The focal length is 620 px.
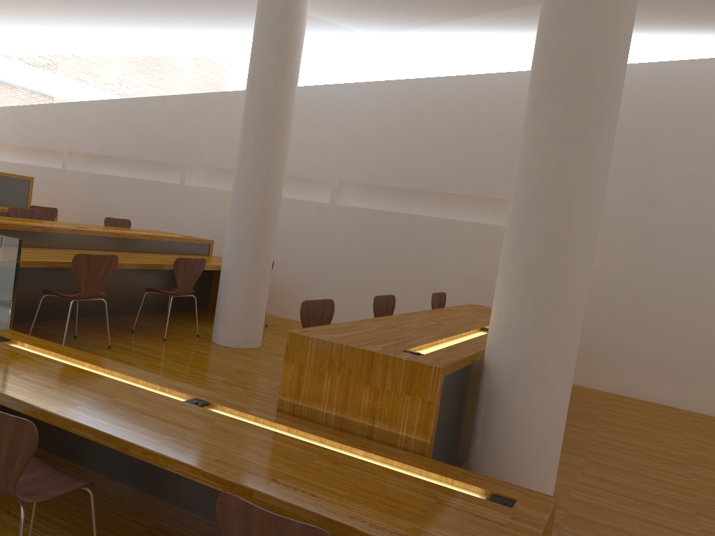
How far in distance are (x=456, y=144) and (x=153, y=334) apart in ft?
11.4

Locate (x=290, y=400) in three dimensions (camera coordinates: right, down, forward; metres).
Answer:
(-0.31, 0.61, 2.87)

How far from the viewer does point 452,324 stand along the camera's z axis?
4.02 metres

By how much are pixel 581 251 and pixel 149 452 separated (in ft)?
6.56

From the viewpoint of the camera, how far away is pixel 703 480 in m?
3.53

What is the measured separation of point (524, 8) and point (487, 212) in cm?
199

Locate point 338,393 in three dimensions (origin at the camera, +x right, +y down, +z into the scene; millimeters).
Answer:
(-83, 559, 2763)

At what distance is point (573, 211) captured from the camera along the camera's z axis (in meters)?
2.78

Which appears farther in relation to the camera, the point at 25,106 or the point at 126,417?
the point at 25,106

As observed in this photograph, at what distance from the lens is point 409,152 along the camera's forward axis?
6.54 m

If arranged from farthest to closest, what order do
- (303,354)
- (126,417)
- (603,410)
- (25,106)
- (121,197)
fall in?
(25,106) > (121,197) > (603,410) > (303,354) > (126,417)

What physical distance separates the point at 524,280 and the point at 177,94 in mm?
6520

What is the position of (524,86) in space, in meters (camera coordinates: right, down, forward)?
(1.62, -1.76, 6.03)

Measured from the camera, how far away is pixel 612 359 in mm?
5653

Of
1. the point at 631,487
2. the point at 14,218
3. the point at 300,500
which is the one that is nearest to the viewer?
the point at 300,500

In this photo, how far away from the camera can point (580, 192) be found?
2.77m

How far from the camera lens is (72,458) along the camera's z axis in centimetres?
341

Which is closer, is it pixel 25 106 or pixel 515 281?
pixel 515 281

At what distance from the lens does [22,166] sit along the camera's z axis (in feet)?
30.2

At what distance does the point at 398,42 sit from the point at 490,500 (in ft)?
18.3

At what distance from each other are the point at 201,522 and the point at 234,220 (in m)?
2.75

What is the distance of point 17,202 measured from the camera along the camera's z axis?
7.83 metres

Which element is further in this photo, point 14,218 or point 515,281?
point 14,218
